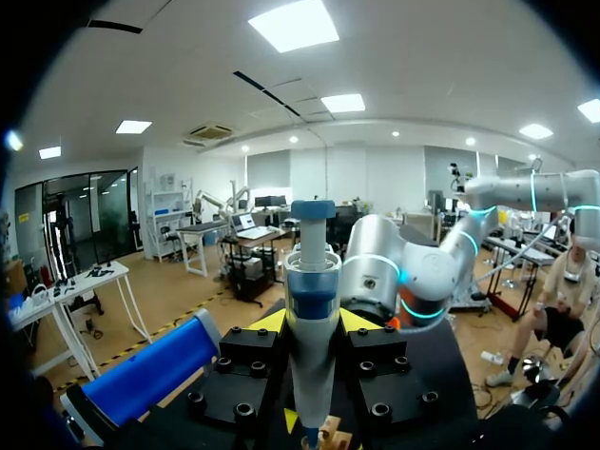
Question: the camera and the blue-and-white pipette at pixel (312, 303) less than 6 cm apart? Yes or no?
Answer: No

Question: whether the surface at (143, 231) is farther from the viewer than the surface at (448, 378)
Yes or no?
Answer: Yes

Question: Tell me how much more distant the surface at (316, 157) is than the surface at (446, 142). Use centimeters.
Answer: The surface at (316, 157) sits deeper in the scene than the surface at (446, 142), by 180 cm.

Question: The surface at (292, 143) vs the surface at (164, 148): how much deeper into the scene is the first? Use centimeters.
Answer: Seen from the camera, the surface at (292, 143) lies further off than the surface at (164, 148) by about 114 cm.

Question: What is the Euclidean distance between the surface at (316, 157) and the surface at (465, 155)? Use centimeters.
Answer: The segment joining the surface at (316, 157) and the surface at (465, 155) has a length of 422 cm.

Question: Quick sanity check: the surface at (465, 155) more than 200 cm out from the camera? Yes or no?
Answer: Yes

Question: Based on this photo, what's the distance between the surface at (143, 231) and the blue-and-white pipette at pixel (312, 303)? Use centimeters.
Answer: The real-world distance between the surface at (143, 231) and the blue-and-white pipette at pixel (312, 303) is approximately 521 cm.

